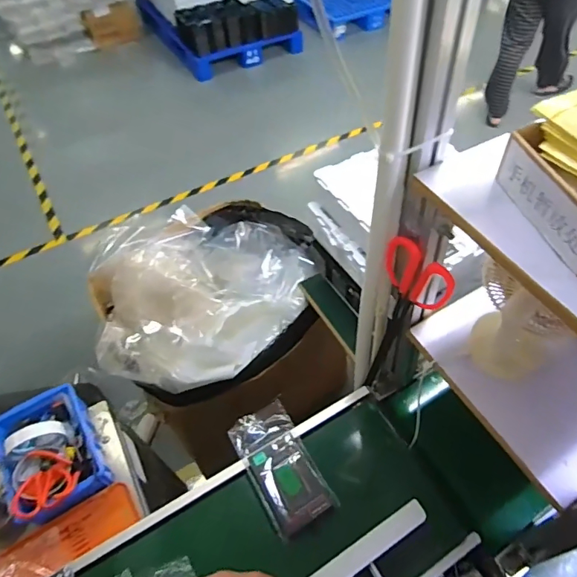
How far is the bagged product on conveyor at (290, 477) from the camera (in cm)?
74.3
